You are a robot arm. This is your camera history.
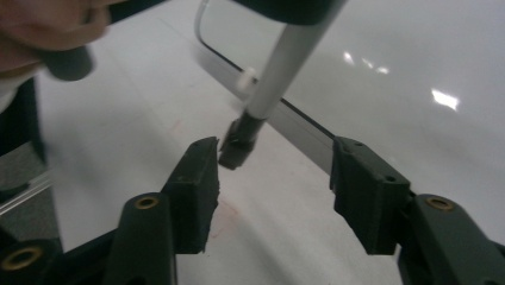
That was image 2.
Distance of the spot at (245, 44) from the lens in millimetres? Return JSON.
{"result_mm": 231}
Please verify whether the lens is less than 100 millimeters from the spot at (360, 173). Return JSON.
{"result": true}
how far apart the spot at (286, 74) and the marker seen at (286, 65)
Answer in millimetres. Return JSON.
{"result_mm": 3}
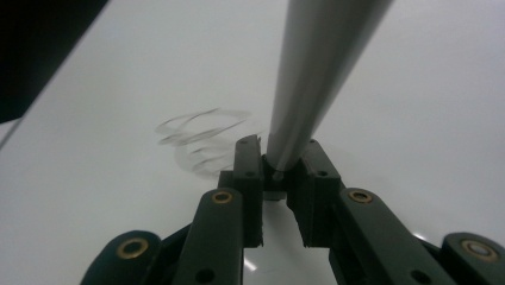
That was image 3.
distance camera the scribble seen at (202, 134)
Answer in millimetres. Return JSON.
{"result_mm": 145}
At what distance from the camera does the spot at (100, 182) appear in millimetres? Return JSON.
{"result_mm": 161}
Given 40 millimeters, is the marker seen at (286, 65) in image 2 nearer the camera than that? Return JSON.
{"result": false}
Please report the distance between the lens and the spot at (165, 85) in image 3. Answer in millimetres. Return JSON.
{"result_mm": 170}
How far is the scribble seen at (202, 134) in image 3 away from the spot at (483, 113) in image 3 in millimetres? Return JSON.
{"result_mm": 132}
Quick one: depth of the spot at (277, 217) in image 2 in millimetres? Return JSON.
{"result_mm": 172}
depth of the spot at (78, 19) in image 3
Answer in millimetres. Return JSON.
{"result_mm": 241}
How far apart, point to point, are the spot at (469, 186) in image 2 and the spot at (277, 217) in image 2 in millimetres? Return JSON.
{"result_mm": 104}
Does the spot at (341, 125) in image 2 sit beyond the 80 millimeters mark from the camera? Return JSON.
{"result": true}
